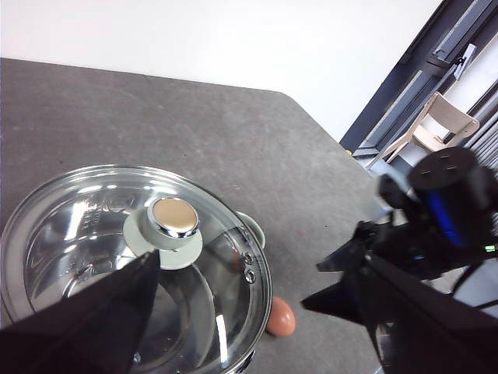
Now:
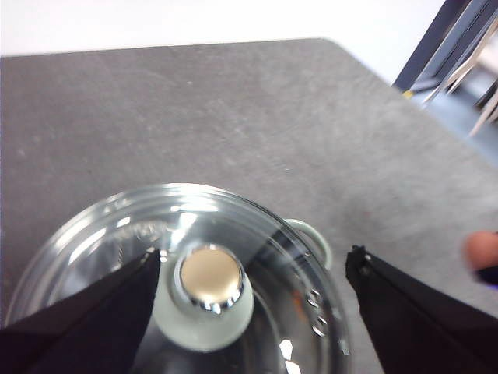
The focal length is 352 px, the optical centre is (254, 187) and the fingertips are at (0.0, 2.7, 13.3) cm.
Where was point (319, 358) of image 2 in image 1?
[247, 298]
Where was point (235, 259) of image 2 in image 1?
[193, 209]
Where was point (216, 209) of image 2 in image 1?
[177, 192]
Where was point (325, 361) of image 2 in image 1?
[251, 300]
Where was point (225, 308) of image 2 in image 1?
[182, 236]
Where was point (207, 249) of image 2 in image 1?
[173, 199]
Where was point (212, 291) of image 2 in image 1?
[174, 226]
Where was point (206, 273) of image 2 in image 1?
[171, 214]
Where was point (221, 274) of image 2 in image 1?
[182, 218]
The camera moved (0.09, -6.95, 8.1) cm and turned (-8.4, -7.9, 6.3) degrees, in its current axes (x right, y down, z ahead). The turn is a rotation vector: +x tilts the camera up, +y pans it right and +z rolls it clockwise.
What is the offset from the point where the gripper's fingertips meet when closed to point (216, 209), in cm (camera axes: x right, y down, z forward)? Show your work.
In image 1: (177, 192)
Lens distortion: small
With the camera's turn undone = (177, 192) rotated by (8.4, 7.9, -6.3) degrees = (224, 146)
Disparity in y = 146 − 209 = -63 px
Pixels from centre = 146 − 187 = -41 px
Depth = (focal length × move down − pixels from centre × move ahead) / disparity = (352 × (-6.95) − (-41) × 8.1) / (-63) = (-2446.4 − (-332.1)) / (-63) = -2114.3 / (-63) = 33.6 cm
Right of the camera = (x − centre x) × depth / focal length = (216 − 254) × 33.6 / 352 = -3.6 cm
Down from the camera = (y − centre y) × depth / focal length = (209 − 187) × 33.6 / 352 = 2.1 cm
From the fingertips = (right, down, depth) − fingertips = (-3.6, 2.1, 33.6) − (0.0, 2.7, 13.3) = (-3.6, -0.6, 20.3) cm
Between the fingers? no
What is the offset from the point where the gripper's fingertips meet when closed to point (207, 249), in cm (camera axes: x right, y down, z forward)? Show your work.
In image 1: (173, 199)
Lens distortion: small
With the camera's turn undone = (173, 199) rotated by (8.4, 7.9, -6.3) degrees = (222, 154)
Disparity in y = 154 − 249 = -95 px
Pixels from centre = 154 − 187 = -33 px
Depth = (focal length × move down − pixels from centre × move ahead) / disparity = (352 × (-6.95) − (-33) × 8.1) / (-95) = (-2446.4 − (-267.3)) / (-95) = -2179.1 / (-95) = 22.9 cm
Right of the camera = (x − centre x) × depth / focal length = (207 − 254) × 22.9 / 352 = -3.1 cm
Down from the camera = (y − centre y) × depth / focal length = (249 − 187) × 22.9 / 352 = 4.0 cm
From the fingertips = (right, down, depth) − fingertips = (-3.1, 4.0, 22.9) − (0.0, 2.7, 13.3) = (-3.1, 1.3, 9.6) cm
Between the fingers? no
